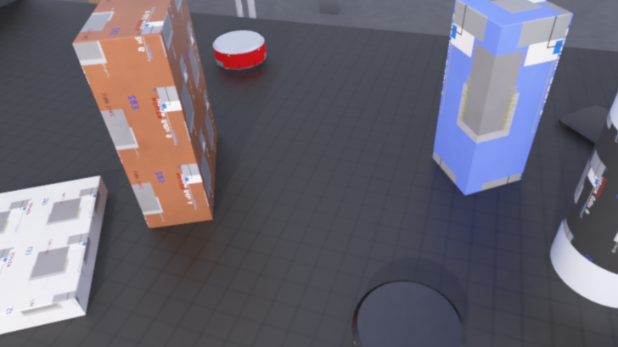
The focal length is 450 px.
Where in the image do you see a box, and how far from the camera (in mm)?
(496, 85), 400 mm

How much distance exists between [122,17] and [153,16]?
0.085 feet

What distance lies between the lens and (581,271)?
0.374 metres

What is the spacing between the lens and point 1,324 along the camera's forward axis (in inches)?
15.25

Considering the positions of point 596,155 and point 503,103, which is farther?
point 503,103

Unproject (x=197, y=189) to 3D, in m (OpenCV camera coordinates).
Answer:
(-0.111, 0.016, 0.452)

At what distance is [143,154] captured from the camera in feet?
1.370

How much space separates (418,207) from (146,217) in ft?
0.927

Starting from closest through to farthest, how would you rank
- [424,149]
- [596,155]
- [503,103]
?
[596,155] < [503,103] < [424,149]

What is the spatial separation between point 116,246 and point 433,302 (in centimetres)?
31.2

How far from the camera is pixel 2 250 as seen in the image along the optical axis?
43.3 cm

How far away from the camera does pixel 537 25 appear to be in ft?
1.221

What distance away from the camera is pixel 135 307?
1.332 ft

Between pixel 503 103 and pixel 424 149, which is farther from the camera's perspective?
pixel 424 149

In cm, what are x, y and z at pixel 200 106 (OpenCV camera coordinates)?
(-11.8, -7.4, 49.6)

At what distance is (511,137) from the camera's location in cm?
45.0

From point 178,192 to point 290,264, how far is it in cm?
13.2

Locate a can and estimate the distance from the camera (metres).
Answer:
[407,333], 0.332 metres

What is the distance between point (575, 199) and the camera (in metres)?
0.370
